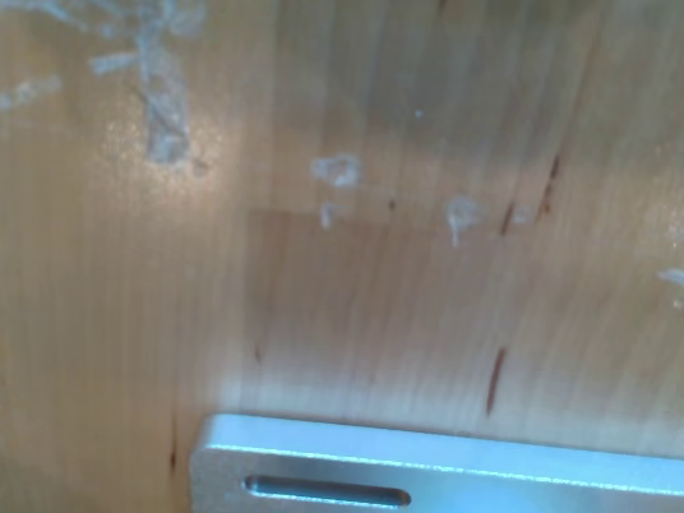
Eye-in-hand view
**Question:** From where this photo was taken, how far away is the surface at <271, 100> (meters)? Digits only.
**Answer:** 0.123

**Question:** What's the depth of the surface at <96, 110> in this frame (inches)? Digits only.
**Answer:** 5.0

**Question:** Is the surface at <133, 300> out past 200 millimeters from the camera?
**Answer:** No

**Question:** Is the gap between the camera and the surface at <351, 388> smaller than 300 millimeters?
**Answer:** Yes

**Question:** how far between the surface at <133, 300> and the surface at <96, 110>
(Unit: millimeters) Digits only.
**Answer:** 38

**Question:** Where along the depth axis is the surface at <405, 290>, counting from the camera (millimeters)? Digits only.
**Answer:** 141

